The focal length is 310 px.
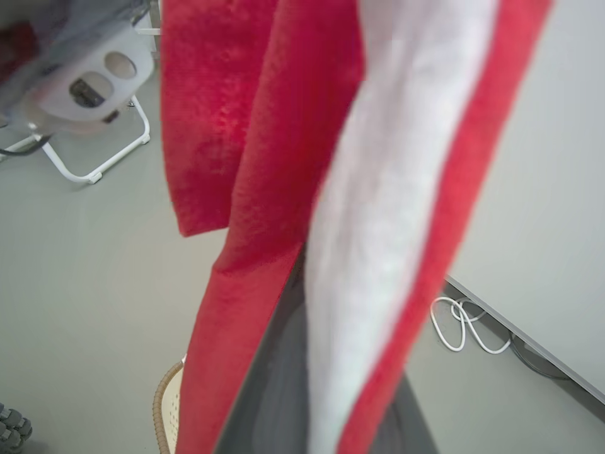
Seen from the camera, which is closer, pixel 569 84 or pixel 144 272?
pixel 569 84

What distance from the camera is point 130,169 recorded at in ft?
4.093

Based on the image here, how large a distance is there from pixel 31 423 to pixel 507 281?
0.965 meters

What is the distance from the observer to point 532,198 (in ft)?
1.809

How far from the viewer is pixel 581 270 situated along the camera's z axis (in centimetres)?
51.5

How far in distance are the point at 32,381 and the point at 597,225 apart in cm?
108.5

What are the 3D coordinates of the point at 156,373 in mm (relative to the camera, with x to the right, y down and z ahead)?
(-290, 292, 632)

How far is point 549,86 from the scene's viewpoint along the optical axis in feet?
1.554

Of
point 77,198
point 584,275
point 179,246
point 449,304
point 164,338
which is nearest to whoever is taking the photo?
point 584,275

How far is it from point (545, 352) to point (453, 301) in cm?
23.6

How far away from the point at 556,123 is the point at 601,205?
158 mm

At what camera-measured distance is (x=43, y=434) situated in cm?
54.5

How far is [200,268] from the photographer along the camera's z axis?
2.805 ft

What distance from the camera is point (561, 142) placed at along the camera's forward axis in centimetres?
48.5

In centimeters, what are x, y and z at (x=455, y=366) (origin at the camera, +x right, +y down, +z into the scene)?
(34.5, 31.8, 66.9)

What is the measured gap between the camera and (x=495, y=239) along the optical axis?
642mm

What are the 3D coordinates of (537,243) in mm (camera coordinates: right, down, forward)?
(466, 32, 570)

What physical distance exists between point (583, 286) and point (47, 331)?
1103mm

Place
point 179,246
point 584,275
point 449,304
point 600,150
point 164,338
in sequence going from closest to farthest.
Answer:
point 600,150
point 584,275
point 164,338
point 449,304
point 179,246

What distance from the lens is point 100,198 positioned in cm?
108.9

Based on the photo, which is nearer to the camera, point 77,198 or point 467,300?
point 467,300

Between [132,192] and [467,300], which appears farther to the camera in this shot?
[132,192]

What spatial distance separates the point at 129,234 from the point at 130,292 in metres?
0.235
